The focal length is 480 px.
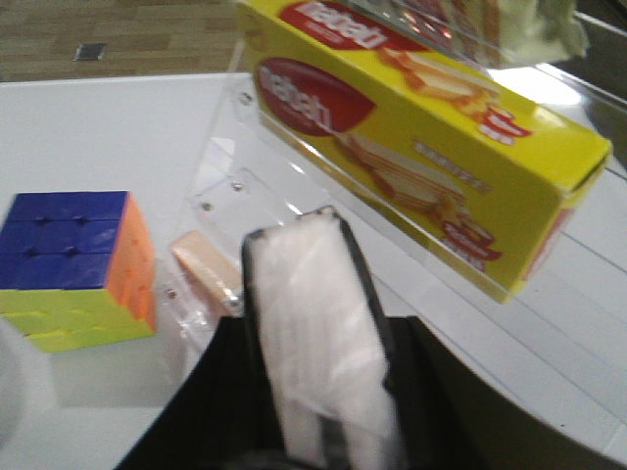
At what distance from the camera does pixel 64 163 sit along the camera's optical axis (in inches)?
20.54

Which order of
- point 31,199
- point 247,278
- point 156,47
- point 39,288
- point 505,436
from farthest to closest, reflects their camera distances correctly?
point 156,47
point 31,199
point 39,288
point 247,278
point 505,436

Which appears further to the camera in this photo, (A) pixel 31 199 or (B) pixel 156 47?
(B) pixel 156 47

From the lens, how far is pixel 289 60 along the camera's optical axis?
261mm

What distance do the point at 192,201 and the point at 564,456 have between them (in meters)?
0.324

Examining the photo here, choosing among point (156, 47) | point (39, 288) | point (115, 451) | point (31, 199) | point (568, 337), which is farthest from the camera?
point (156, 47)

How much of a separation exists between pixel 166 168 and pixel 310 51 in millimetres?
310

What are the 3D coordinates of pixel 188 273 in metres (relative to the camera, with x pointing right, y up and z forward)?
(-0.087, -0.036, 0.346)

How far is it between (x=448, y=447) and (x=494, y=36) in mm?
187

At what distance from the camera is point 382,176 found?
0.847 ft

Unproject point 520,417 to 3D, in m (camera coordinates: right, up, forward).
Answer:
(0.035, -0.032, 0.080)

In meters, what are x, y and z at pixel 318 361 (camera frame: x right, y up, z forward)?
(0.002, -0.028, 0.098)

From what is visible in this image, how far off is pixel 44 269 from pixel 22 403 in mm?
117

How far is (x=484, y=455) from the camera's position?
71 millimetres

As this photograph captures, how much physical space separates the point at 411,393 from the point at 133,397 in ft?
1.069

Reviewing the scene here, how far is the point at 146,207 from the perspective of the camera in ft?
1.565

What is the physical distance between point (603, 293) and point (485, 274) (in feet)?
0.805

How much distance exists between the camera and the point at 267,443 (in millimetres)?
92

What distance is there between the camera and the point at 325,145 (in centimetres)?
28.3

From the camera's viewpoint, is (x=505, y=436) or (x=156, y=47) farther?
(x=156, y=47)

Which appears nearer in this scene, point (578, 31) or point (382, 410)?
point (382, 410)

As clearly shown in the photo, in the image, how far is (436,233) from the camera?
0.251m

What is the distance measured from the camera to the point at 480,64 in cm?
22.7
